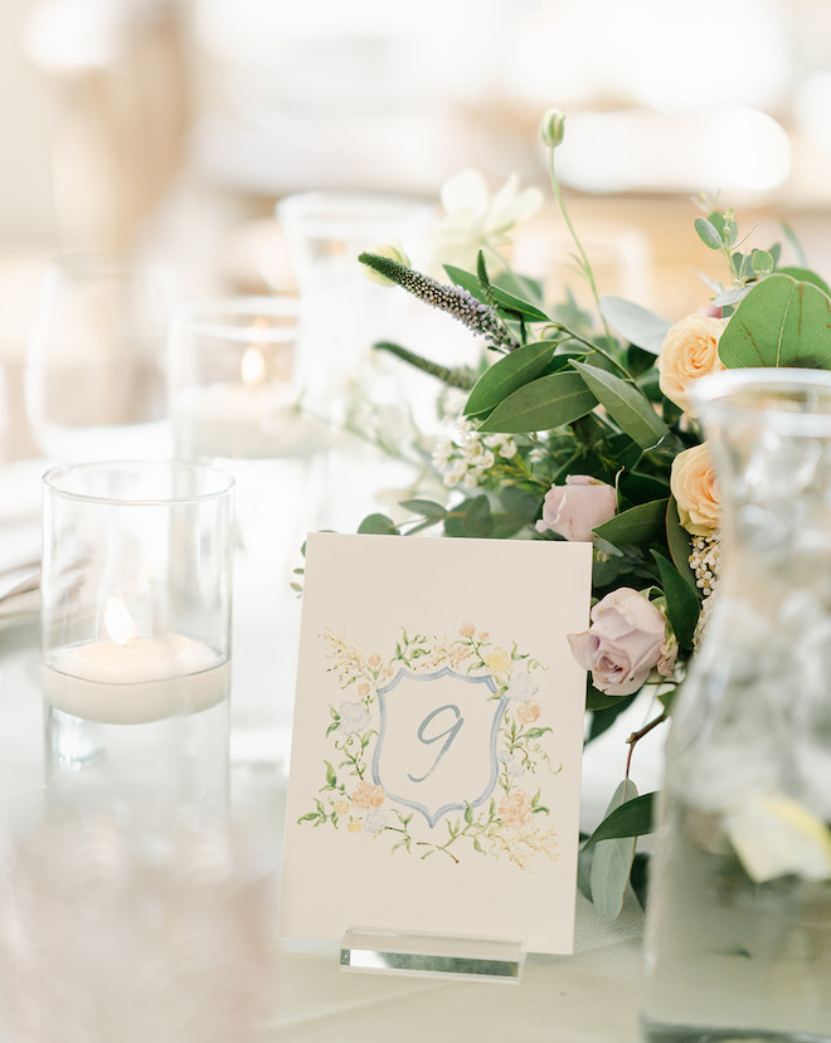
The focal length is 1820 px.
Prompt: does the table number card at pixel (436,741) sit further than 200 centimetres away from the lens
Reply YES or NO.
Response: NO

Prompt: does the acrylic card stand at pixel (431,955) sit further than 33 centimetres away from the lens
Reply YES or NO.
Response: YES

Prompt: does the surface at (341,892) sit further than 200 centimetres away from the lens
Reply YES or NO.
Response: NO

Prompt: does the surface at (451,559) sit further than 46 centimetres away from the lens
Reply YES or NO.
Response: YES

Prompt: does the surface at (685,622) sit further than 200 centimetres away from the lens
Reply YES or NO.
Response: NO

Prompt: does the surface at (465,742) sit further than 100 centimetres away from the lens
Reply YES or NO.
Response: NO

